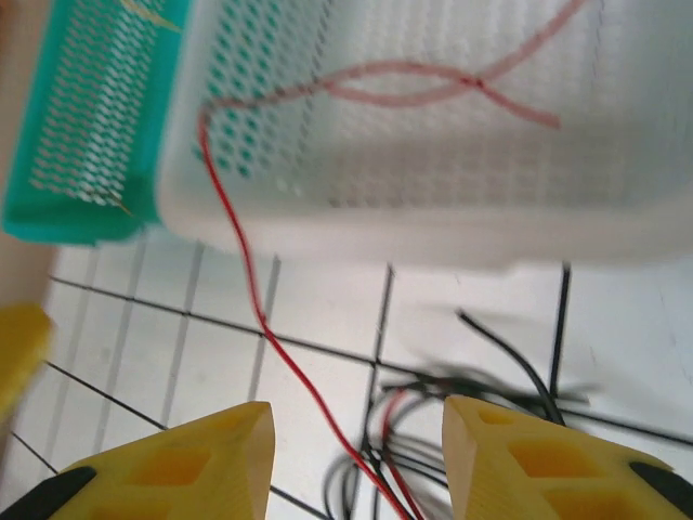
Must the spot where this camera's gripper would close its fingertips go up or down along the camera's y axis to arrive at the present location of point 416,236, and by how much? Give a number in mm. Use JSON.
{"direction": "up", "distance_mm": 44}

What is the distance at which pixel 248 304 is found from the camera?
338 millimetres

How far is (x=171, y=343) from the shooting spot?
386 millimetres

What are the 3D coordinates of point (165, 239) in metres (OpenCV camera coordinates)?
(-0.179, -0.024, 0.422)

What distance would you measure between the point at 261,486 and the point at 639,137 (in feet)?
0.713

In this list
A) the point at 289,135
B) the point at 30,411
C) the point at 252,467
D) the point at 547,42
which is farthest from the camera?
the point at 30,411

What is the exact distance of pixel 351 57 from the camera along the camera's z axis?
0.314 metres

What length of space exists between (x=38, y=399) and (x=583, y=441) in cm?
62.6

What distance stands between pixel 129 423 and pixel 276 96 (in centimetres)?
32.6

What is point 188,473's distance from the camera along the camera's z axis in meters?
0.074

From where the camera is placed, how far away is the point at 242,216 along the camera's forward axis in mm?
201

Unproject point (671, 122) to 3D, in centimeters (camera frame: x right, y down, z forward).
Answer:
(14.8, -6.4, 19.2)

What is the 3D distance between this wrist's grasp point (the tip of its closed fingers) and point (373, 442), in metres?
0.177

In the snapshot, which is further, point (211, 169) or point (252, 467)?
point (211, 169)

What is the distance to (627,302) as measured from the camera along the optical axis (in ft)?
0.640

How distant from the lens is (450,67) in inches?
10.48

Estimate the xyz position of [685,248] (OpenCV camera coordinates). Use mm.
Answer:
(84, -4, 105)

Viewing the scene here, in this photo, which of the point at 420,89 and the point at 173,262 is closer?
the point at 420,89

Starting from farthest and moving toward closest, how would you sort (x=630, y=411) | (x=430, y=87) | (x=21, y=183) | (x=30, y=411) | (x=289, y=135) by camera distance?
(x=30, y=411) > (x=21, y=183) > (x=289, y=135) > (x=430, y=87) > (x=630, y=411)

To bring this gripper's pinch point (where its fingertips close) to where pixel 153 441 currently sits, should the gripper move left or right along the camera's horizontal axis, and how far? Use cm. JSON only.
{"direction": "left", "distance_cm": 3.5}

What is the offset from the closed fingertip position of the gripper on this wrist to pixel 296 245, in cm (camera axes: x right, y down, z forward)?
(-2.3, -4.2, 8.6)

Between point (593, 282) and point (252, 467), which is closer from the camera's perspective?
point (252, 467)

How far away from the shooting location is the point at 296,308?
0.309 metres

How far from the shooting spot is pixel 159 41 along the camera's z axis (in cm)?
48.3

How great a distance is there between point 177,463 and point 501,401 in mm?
184

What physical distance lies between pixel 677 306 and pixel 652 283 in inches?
0.52

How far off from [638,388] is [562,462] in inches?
6.00
